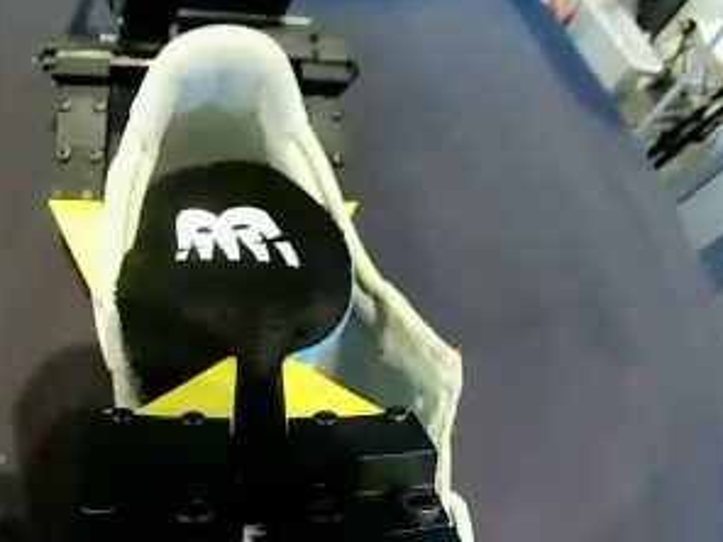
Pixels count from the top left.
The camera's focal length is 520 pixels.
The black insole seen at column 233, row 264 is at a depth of 12.7 centimetres.
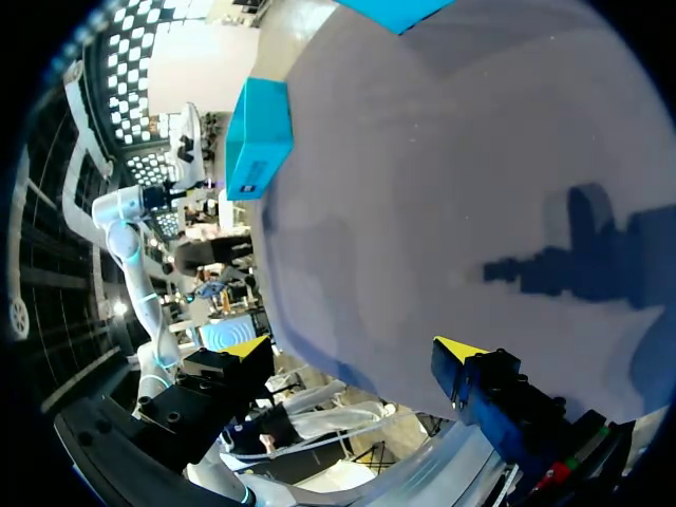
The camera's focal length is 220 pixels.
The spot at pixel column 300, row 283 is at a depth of 61.6 centimetres.
